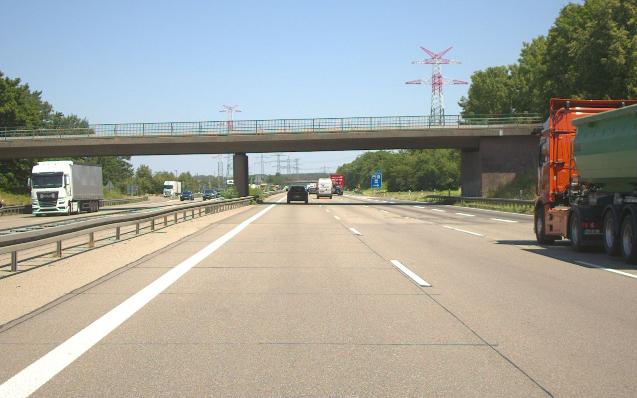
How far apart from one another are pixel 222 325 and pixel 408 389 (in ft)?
13.7

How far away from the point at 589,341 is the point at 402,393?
3.52 meters

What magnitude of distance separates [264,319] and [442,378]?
13.4ft

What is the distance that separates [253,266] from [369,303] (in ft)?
20.9

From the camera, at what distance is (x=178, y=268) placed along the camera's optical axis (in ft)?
67.4

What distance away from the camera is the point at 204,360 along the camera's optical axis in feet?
32.6

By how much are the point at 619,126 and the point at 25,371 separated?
57.3ft

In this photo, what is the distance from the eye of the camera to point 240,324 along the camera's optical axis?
12.5m

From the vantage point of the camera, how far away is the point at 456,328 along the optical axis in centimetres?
1232

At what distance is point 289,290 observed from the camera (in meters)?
16.6

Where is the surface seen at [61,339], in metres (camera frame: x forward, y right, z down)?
(11.24, -2.52, 1.42)

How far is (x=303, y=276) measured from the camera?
19161 millimetres

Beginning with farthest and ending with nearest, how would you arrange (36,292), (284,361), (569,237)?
(569,237)
(36,292)
(284,361)

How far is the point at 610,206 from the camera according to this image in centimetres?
2860

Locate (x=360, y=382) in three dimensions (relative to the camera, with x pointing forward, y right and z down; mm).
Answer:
(8865, 341, 1453)

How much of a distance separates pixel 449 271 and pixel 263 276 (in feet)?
11.8

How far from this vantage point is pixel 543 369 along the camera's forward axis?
9560 millimetres

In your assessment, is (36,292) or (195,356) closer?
(195,356)

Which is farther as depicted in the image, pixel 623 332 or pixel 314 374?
pixel 623 332

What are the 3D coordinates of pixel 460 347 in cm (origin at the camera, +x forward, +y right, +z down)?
(1081, 137, 144)

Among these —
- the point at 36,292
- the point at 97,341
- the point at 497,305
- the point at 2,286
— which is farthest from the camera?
the point at 2,286

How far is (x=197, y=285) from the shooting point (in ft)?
56.8
